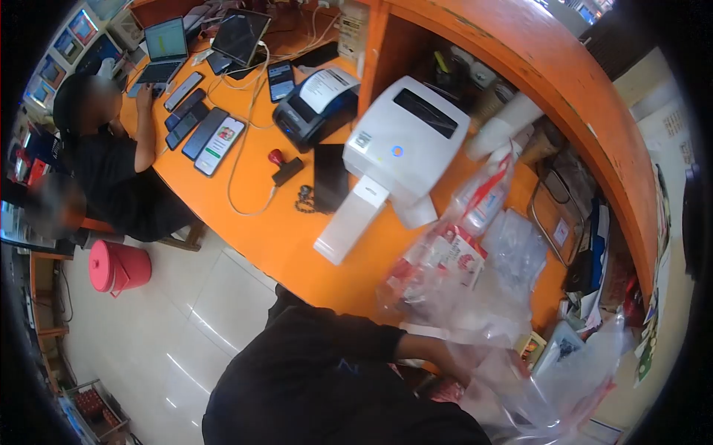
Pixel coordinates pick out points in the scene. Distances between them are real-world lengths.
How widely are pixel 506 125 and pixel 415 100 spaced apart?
215 mm

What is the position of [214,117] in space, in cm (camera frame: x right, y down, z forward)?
(-38.7, -29.4, 51.6)

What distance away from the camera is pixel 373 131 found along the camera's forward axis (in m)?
0.379

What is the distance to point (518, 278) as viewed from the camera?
0.485 meters

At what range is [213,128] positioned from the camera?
50.8cm

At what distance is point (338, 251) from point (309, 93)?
349 mm

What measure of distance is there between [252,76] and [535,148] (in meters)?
0.855

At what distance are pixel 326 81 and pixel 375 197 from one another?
0.279 metres

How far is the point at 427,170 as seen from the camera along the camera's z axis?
374 millimetres

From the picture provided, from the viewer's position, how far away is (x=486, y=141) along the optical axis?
45.5cm

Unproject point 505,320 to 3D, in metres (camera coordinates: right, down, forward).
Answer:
(0.378, 0.245, 0.430)

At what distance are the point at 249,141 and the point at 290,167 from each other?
0.146 metres

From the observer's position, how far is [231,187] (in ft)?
1.653

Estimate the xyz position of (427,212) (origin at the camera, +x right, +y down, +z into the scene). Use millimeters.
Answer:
(168, -19, 489)

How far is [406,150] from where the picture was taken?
0.373 m

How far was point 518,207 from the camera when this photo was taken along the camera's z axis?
0.519 m

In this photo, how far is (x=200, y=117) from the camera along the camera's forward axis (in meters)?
0.514

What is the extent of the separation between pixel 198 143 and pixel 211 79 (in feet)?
0.812
